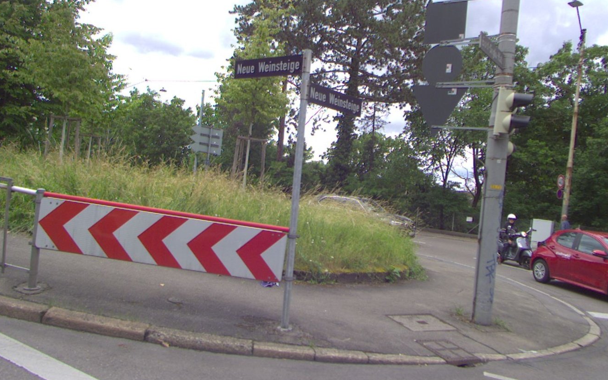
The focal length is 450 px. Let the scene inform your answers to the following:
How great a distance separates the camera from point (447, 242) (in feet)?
70.5

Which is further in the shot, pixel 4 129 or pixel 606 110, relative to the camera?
pixel 606 110

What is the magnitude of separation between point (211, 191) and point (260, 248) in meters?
3.40

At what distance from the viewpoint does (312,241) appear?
294 inches

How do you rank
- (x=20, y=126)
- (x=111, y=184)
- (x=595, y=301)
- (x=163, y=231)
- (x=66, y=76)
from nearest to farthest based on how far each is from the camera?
(x=163, y=231) < (x=111, y=184) < (x=595, y=301) < (x=66, y=76) < (x=20, y=126)

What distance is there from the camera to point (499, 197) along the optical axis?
20.4ft

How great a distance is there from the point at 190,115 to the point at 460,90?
49.7m

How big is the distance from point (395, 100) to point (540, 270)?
23655mm

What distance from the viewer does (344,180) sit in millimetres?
30264

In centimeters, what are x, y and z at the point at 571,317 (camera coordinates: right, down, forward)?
(457, 209, 792)

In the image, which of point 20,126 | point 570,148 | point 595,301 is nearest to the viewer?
point 595,301

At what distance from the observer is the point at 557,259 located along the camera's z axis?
11.9m

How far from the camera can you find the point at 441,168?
84.4 ft

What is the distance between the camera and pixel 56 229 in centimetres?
445

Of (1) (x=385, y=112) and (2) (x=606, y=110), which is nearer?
(2) (x=606, y=110)

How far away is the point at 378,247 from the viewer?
27.3ft

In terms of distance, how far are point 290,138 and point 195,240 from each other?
26015 mm

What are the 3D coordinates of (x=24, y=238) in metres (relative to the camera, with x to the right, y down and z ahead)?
(-4.12, 0.69, 6.59)

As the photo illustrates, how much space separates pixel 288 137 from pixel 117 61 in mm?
14555

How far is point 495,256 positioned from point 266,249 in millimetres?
3421

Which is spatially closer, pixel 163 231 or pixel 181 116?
pixel 163 231

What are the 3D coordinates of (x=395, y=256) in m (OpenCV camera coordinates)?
(1.73, 1.21, 8.67)

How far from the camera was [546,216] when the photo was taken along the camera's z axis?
82.3 ft
